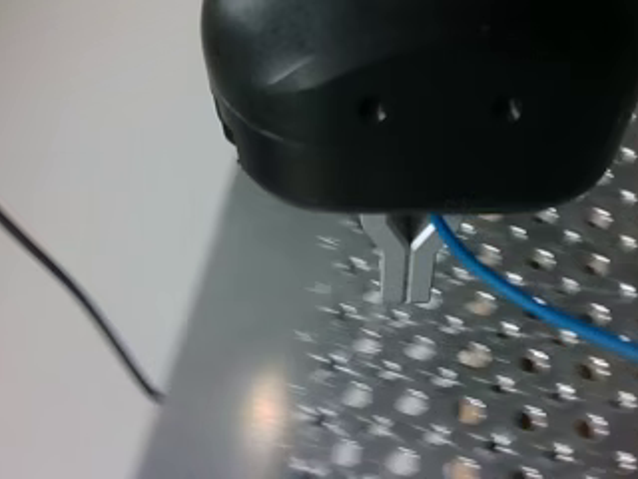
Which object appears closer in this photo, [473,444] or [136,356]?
[473,444]

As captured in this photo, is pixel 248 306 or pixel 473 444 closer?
pixel 473 444

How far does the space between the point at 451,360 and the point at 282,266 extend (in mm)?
77

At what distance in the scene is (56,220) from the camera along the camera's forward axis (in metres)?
0.277

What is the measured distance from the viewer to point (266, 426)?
21.8 cm

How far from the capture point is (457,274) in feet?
0.756

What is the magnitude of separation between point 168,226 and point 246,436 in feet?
0.319

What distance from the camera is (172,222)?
26.6cm

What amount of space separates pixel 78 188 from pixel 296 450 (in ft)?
0.512

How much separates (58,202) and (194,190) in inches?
2.46

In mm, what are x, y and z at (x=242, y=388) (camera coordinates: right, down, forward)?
(-28, 55, 226)

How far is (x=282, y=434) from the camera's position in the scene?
21.5cm

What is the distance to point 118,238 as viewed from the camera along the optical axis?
26.7 cm

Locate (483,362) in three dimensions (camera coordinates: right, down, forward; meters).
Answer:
(0.059, 0.044, 0.214)

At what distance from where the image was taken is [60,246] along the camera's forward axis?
0.270 metres

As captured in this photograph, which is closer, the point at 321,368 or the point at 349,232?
the point at 321,368

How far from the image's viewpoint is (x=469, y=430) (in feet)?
0.670

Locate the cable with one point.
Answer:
(581,330)
